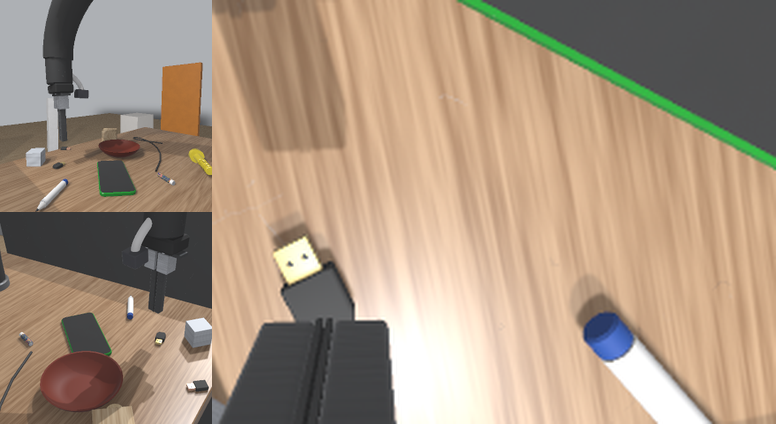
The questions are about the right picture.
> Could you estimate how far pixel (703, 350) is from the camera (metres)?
Approximately 0.22 m.
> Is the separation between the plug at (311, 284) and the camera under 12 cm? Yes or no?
No.
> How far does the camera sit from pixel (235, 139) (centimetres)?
Approximately 17 cm.
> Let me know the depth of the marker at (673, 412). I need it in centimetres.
Approximately 21 cm.
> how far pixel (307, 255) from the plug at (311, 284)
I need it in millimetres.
Approximately 9 mm.
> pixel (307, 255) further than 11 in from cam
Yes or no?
No.
